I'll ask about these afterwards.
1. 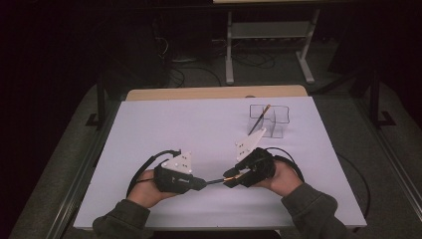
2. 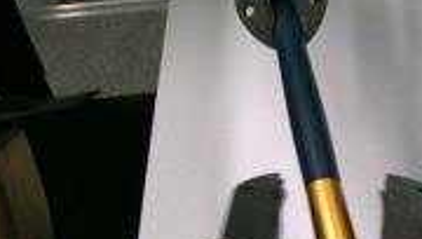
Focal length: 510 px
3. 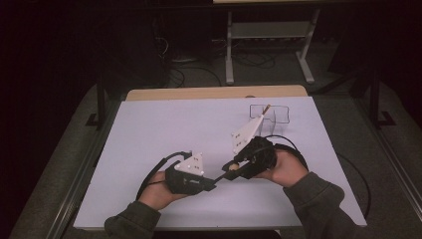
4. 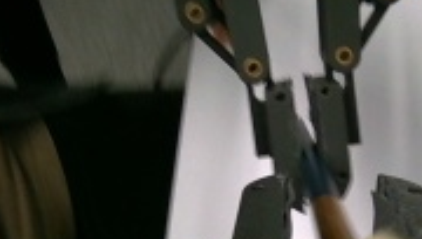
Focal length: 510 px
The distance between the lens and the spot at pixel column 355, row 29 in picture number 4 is 15.8 cm.
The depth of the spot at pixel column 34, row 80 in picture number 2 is 53.4 cm.
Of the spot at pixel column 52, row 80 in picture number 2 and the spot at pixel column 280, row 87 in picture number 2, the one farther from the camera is the spot at pixel column 52, row 80 in picture number 2.
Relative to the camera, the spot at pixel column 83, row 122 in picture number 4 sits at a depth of 46.2 cm.
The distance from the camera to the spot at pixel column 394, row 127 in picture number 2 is 22.9 cm.
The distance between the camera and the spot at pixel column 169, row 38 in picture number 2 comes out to 29.3 cm.
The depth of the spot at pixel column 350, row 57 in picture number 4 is 16.0 cm.
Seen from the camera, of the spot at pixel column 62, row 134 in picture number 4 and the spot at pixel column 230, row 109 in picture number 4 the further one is the spot at pixel column 62, row 134 in picture number 4.
